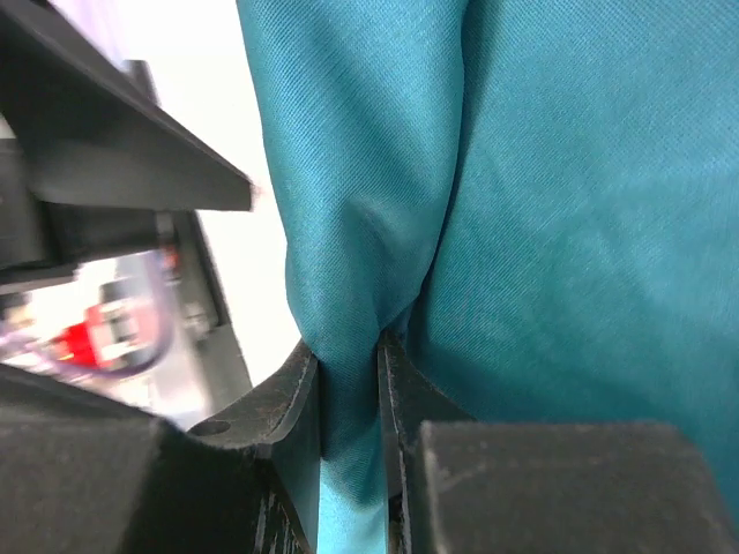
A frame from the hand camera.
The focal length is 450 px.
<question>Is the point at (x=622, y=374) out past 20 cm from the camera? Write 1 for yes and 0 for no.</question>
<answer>0</answer>
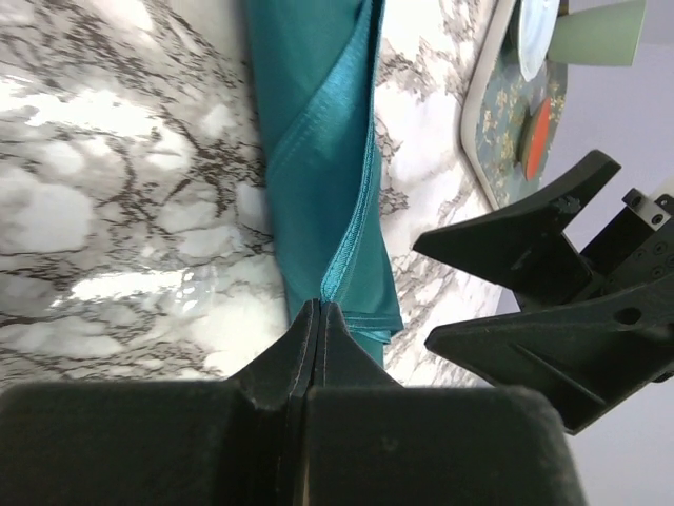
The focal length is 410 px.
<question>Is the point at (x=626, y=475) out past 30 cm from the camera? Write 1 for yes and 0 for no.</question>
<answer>1</answer>
